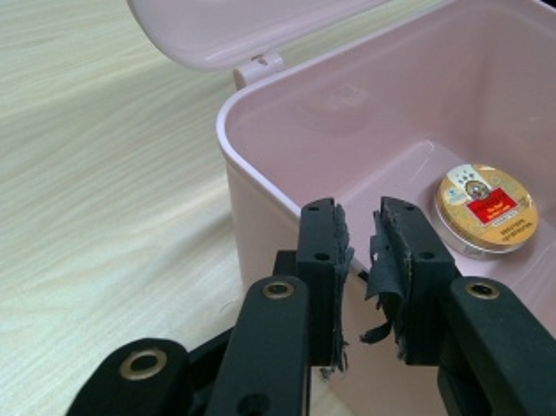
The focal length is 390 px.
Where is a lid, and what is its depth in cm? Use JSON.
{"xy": [209, 32], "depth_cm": 14.1}
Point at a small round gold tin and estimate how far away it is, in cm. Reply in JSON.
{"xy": [486, 220], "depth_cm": 25.8}
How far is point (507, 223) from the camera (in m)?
0.258
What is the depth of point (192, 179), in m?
0.273
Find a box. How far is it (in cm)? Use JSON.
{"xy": [489, 84], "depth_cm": 26.8}
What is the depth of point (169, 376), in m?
0.055
